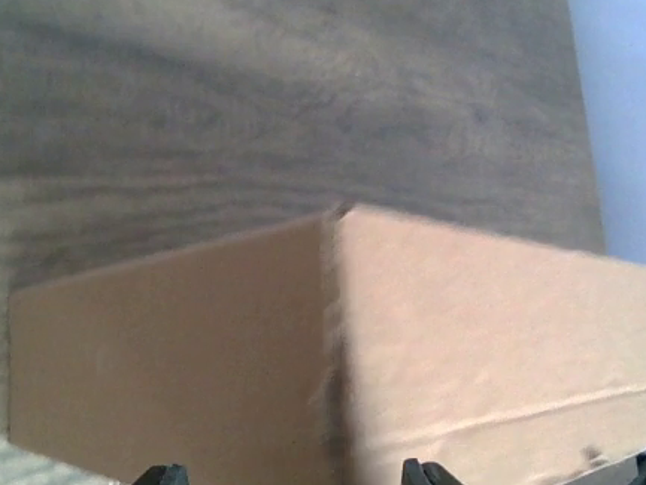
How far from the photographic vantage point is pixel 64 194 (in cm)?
25.4

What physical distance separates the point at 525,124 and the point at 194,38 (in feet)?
1.27

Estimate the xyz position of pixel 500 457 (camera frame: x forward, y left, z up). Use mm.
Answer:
(135, -41, -50)

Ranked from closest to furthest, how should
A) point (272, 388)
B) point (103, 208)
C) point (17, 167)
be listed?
point (272, 388) → point (17, 167) → point (103, 208)

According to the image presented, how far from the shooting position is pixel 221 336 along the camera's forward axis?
13.3cm

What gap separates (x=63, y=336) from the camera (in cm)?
19.2

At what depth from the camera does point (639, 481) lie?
0.68 m

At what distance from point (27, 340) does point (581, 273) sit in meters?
0.20

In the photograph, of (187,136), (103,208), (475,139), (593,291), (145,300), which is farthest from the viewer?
(475,139)

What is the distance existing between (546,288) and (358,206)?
0.754 feet

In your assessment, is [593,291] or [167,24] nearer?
[593,291]

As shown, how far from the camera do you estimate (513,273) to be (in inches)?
6.33

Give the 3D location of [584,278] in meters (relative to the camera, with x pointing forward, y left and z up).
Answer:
(0.194, -0.085, -0.012)

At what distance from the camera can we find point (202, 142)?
313mm

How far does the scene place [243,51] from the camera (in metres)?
0.34

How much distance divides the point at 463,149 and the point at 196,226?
0.929 feet

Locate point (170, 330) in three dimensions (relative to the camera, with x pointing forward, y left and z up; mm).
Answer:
(148, 39, -23)

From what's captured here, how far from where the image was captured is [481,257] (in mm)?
151

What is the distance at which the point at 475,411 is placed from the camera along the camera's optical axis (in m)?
0.13

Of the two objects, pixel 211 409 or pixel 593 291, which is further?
pixel 593 291

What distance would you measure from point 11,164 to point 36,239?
0.107ft

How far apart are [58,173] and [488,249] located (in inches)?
7.50
